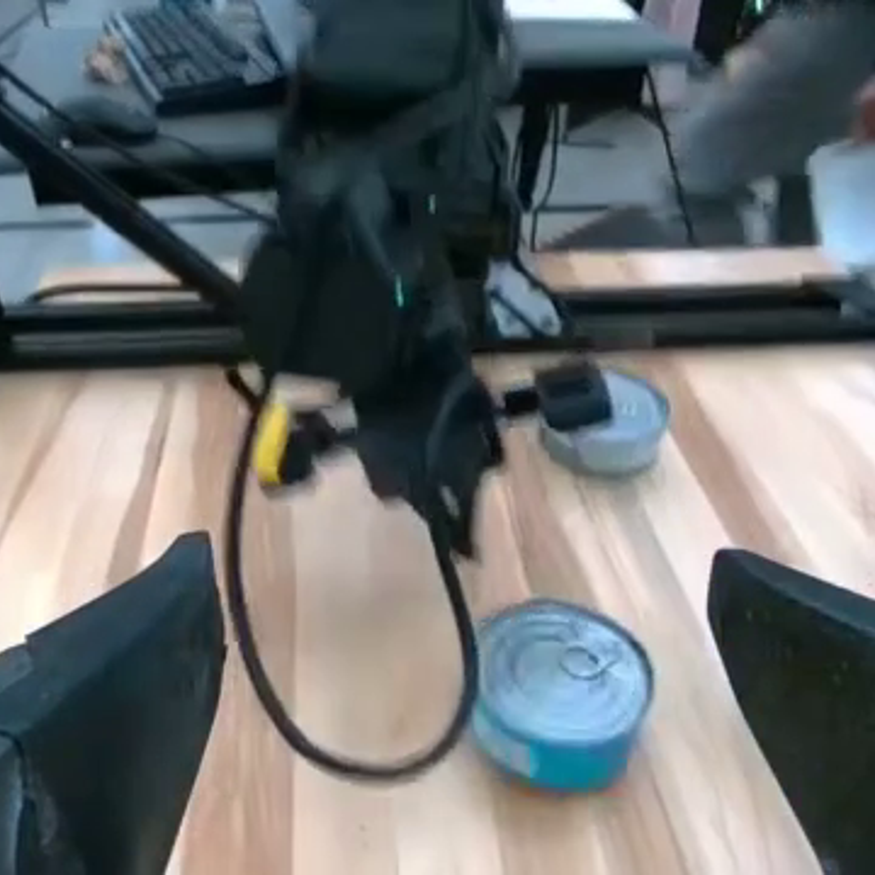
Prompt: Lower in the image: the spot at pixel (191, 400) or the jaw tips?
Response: the jaw tips

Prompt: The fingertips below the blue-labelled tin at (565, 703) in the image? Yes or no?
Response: no

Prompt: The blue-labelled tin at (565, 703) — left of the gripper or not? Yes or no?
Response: no

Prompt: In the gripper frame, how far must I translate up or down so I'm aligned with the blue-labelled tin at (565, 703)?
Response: down 180 mm

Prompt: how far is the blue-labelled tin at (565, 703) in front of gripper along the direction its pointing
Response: 197 mm

